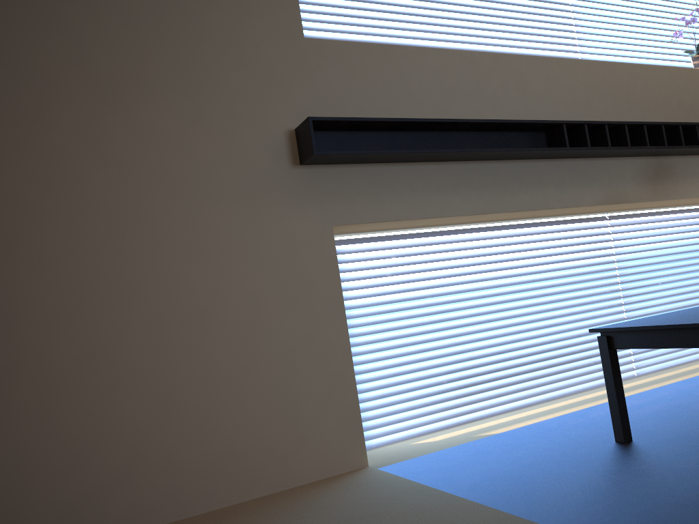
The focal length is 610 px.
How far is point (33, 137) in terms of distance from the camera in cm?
288

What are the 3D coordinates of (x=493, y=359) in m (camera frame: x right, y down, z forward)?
(1.04, 0.59, 4.39)

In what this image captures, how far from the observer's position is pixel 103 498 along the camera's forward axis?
9.30 ft

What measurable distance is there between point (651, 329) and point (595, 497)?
36.2 inches

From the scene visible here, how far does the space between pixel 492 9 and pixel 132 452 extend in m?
4.11

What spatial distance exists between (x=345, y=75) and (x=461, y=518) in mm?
2584

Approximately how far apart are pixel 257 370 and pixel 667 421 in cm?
233

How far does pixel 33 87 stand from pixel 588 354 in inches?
165

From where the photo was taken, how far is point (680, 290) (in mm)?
5409

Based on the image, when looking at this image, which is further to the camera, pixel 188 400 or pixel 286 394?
pixel 286 394

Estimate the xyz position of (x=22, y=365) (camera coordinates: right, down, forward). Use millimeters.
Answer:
(-1489, 398, 2752)

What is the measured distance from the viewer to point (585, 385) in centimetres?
476

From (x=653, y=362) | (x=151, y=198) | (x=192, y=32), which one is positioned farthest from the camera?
(x=653, y=362)

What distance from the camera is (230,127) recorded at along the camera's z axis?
333 centimetres

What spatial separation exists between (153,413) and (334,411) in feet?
3.23

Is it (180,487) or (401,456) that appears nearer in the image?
(180,487)

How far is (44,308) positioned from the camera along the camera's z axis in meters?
2.82

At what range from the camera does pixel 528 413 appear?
4.23 m

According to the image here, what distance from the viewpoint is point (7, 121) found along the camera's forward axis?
284cm

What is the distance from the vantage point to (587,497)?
2.44 metres

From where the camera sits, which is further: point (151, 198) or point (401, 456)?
point (401, 456)

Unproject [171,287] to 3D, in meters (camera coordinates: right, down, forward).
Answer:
(-0.91, 0.05, 3.09)

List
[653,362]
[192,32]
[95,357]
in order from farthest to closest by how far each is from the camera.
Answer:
[653,362] → [192,32] → [95,357]
